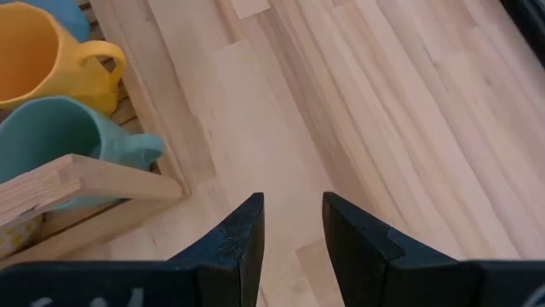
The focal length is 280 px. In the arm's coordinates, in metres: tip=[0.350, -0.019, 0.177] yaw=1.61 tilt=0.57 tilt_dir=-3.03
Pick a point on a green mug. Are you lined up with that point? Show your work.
Green mug: pixel (54, 128)
Spot straight below the gripper: (290, 211)
Gap right in the picture ≈ -0.198 m
Gap up in the picture ≈ 0.066 m
Picture right, in the arm's axes = (cos(yaw), sin(yaw)) = (cos(1.61), sin(1.61)) = (-0.039, 0.999)
Picture up, in the arm's axes = (-sin(yaw), cos(yaw)) = (-0.999, -0.039)
Move = gap right * picture right + gap up * picture up = -0.198 * (-0.039, 0.999) + 0.066 * (-0.999, -0.039) = (-0.058, -0.200) m
Goal = tip + move = (0.350, -0.019) + (-0.058, -0.200) = (0.292, -0.219) m
Length of the move = sqrt((-0.058)^2 + (-0.200)^2) = 0.208 m
Lined up (within 0.02 m)? 0.208 >= 0.02, so no
